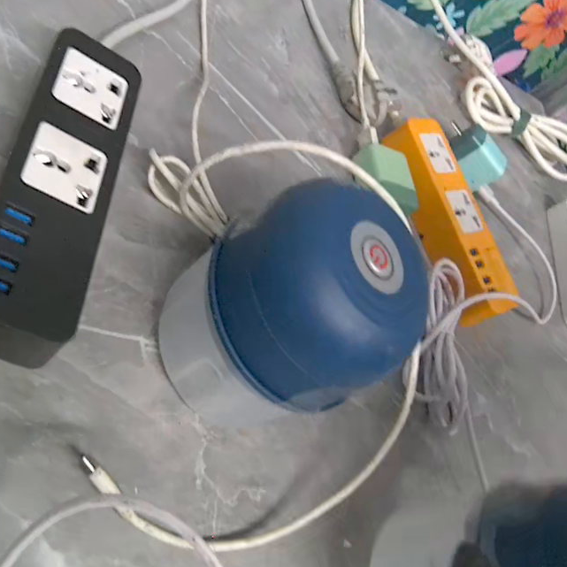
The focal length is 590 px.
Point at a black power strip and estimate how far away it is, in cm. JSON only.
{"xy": [15, 307], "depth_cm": 23.2}
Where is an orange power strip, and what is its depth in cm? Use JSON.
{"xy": [451, 226], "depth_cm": 45.5}
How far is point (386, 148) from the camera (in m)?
0.449
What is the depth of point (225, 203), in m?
0.365
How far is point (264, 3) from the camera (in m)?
0.480
